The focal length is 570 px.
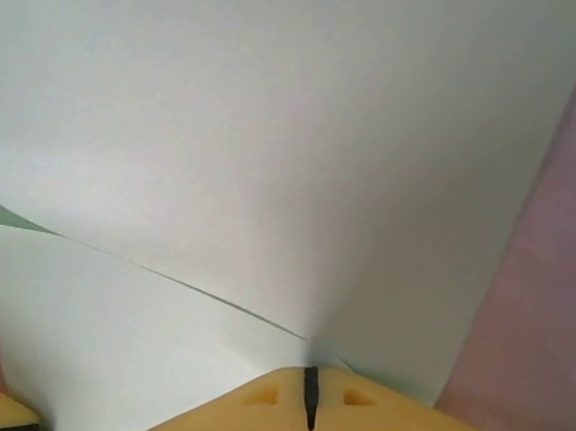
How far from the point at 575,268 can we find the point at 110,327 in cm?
8.8

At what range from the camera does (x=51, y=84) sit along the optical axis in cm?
9.9

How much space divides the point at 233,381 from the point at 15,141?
0.062 meters

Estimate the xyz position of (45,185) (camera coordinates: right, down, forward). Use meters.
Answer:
(-0.047, -0.006, 0.111)

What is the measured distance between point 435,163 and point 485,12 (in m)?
0.019

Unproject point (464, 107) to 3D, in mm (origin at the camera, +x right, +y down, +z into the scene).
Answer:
(21, -13, 65)

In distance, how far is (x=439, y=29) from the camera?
63mm

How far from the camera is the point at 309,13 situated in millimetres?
70

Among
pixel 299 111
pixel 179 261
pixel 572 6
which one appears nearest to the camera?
pixel 572 6

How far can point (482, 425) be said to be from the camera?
82 mm

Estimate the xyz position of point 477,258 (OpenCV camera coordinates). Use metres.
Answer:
(0.024, 0.006, 0.072)

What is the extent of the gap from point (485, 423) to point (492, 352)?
1.2cm

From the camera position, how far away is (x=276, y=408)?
0.255 ft

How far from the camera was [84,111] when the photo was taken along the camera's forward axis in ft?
0.320

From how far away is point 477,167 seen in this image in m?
0.067

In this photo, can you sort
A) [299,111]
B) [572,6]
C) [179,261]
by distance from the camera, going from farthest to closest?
[179,261] > [299,111] > [572,6]

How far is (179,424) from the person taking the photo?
74mm

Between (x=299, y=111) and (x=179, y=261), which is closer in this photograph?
(x=299, y=111)

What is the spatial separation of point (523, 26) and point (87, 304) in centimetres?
9.8

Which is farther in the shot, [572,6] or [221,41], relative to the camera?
[221,41]

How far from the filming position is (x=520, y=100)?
0.062 m

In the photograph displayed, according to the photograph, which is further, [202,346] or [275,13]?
[202,346]
